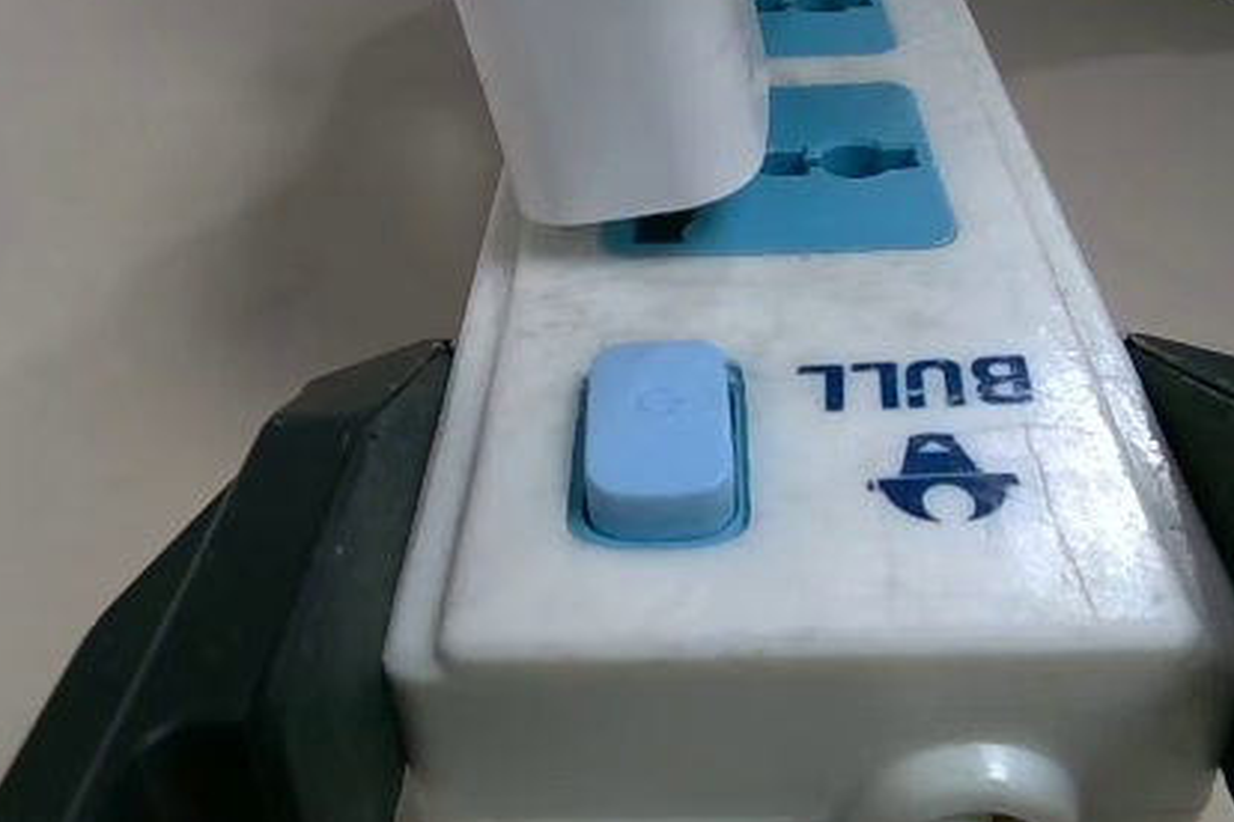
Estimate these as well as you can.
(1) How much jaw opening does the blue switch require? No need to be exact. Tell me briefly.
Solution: Looks like 11 mm.
